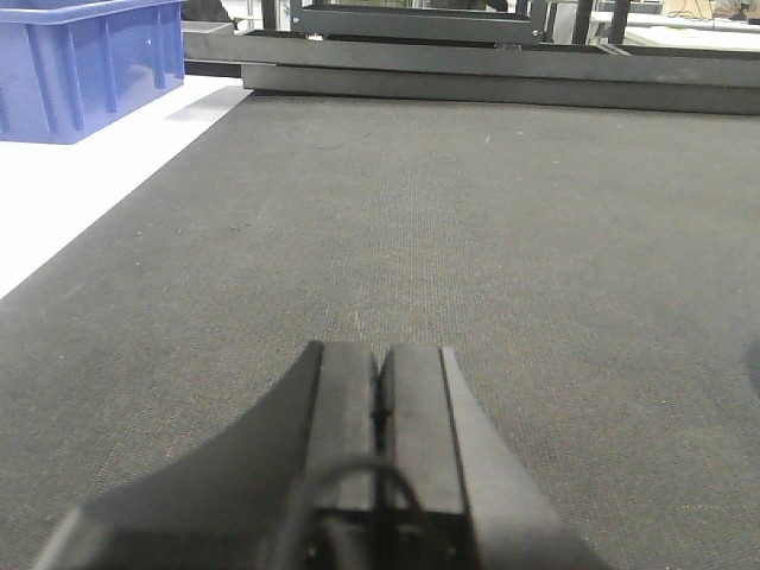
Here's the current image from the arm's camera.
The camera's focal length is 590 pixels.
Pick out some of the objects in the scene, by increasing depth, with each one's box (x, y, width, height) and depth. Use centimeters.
1. blue plastic bin: [0, 0, 184, 144], 75.4 cm
2. gray metal frame: [185, 32, 575, 83], 97.9 cm

